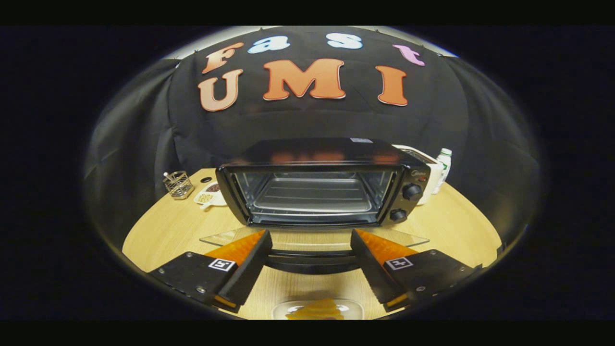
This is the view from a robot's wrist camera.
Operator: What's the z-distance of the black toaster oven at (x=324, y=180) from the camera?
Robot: 39.9 cm
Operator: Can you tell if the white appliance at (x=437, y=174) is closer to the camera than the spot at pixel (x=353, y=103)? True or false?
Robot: true
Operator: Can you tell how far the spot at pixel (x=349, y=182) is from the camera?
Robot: 38.1 cm
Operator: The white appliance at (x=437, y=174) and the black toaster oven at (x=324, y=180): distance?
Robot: 30.1 cm
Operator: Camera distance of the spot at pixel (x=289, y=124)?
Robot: 67.1 cm
